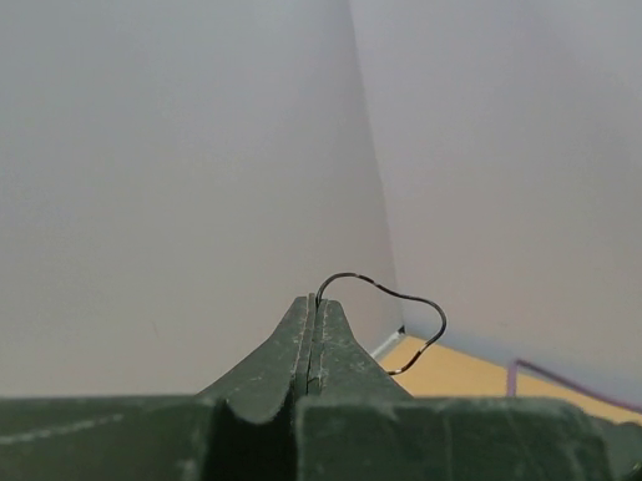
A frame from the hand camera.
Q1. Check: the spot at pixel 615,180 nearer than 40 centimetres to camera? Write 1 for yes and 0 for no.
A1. 0

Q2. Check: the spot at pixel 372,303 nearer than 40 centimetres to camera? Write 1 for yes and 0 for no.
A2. 0

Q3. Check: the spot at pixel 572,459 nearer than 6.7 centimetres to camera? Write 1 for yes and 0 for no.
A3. 1

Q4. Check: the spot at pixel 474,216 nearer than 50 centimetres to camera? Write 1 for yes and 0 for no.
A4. 0

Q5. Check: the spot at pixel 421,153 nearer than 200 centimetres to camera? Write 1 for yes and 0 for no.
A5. 1

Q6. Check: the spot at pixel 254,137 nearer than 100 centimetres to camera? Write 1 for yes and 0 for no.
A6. 1

